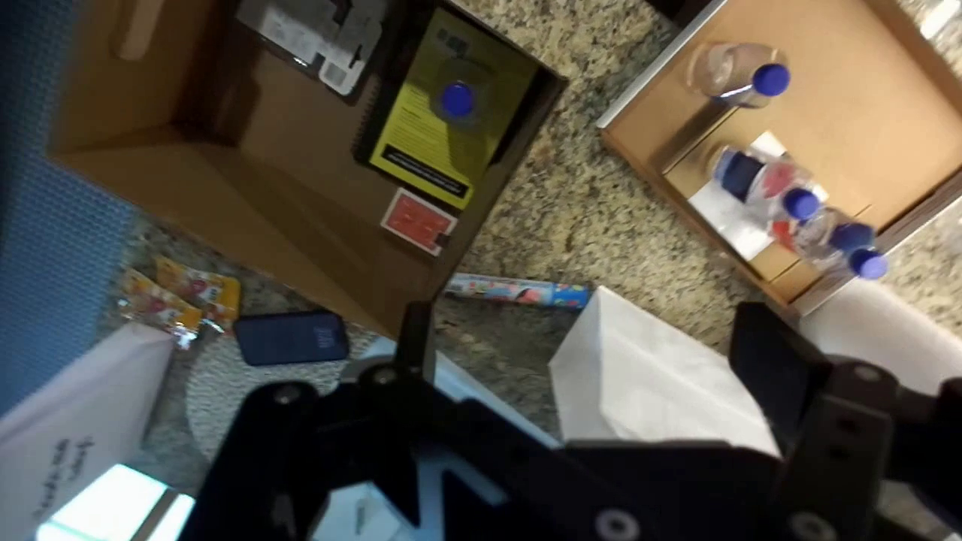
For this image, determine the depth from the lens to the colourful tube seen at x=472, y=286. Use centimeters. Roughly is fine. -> 80
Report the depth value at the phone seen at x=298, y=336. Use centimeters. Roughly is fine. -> 74
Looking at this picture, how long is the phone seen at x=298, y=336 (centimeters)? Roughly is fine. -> 15
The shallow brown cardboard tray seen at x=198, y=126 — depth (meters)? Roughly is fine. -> 0.74
